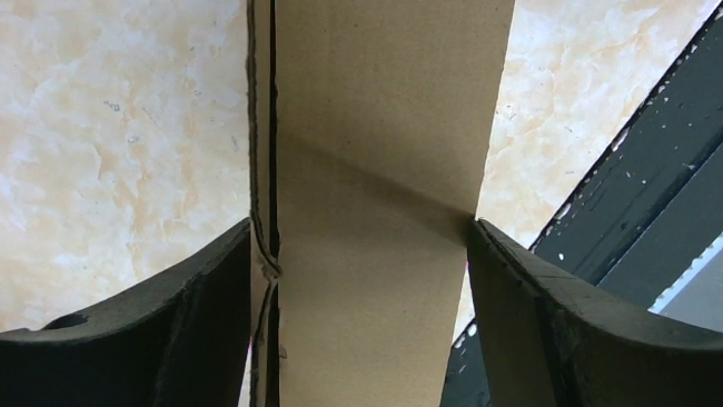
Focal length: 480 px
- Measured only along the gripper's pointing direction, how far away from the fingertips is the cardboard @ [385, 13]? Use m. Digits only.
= 0.025
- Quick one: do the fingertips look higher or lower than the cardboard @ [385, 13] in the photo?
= lower
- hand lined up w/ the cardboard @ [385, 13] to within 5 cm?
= no
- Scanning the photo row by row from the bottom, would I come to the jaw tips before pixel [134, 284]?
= no
